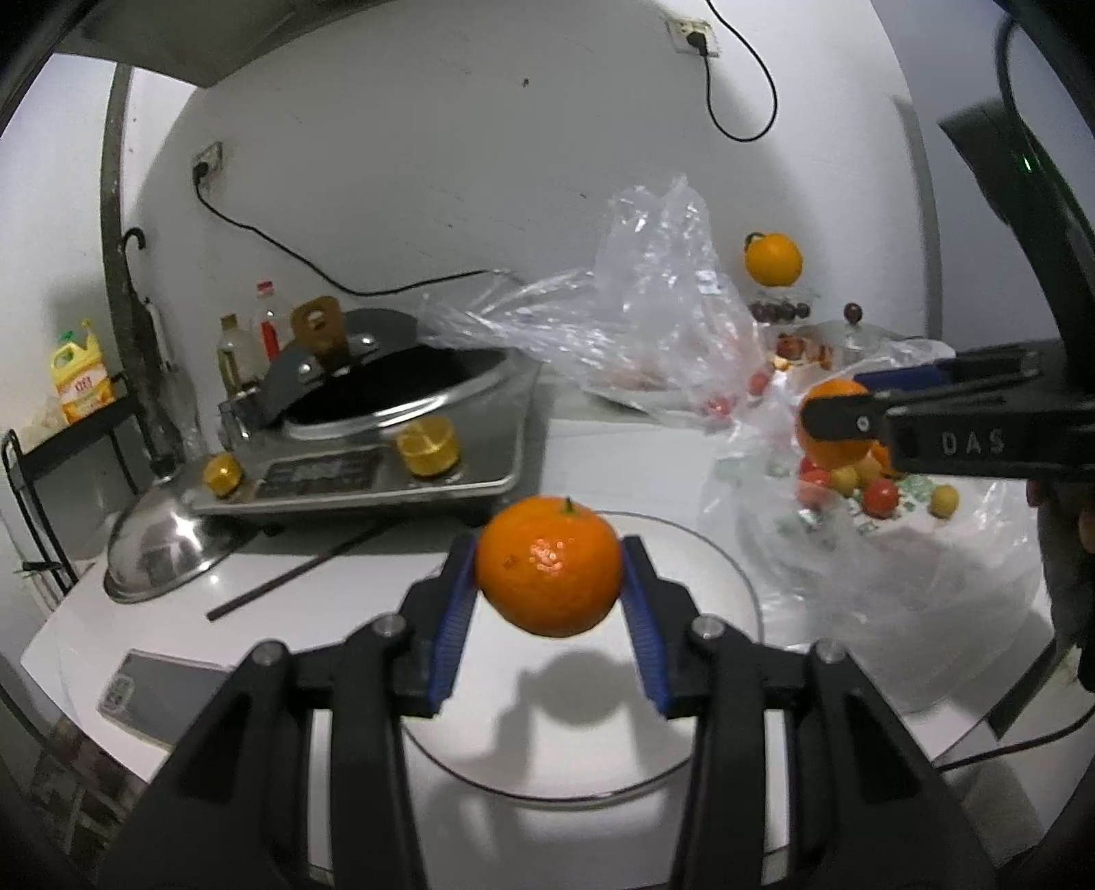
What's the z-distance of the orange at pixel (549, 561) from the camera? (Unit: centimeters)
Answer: 9.8 cm
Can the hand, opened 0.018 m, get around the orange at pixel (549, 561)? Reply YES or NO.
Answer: NO
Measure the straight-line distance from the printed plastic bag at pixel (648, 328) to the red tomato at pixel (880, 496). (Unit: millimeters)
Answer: 269 mm
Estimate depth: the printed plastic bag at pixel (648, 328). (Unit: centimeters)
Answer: 40.1 cm
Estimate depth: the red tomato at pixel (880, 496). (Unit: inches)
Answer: 8.5 in
